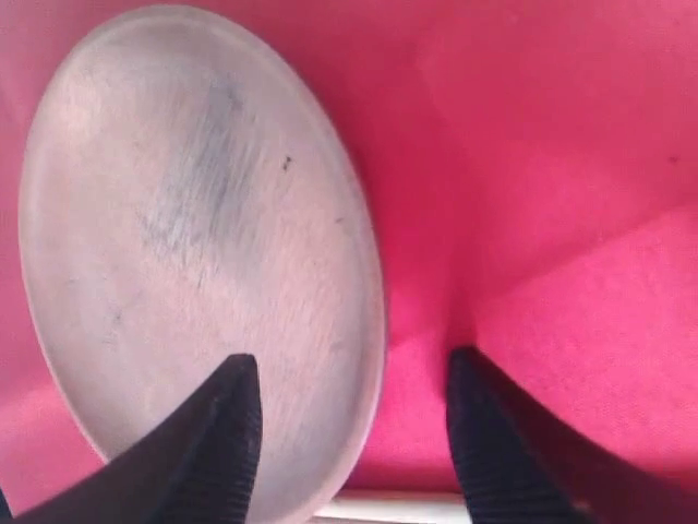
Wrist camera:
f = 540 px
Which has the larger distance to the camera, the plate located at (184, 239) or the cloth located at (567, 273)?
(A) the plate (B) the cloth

A

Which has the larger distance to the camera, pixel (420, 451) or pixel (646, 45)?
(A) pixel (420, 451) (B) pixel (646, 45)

A

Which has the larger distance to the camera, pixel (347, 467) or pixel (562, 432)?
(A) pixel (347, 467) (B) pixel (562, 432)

A

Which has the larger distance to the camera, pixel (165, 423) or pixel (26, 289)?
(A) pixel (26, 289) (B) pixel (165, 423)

A

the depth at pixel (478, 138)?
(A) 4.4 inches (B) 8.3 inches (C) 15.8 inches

A

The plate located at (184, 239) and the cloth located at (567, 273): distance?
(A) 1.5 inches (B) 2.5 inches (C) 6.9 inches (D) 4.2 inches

D

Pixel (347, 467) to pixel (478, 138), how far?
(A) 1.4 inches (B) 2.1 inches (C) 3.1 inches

C

